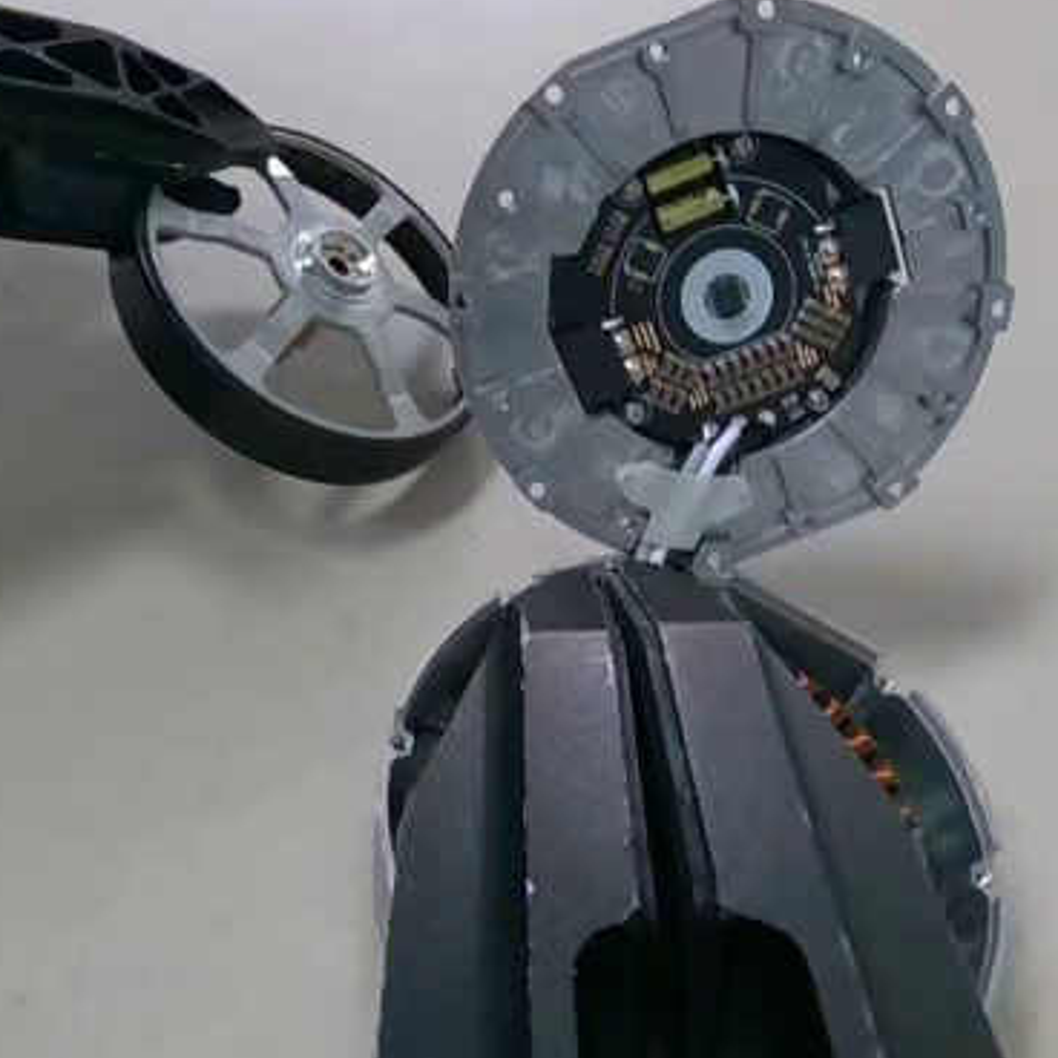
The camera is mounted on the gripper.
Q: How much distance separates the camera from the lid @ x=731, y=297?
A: Around 18.4 cm.
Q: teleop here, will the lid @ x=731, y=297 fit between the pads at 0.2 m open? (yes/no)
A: Yes.
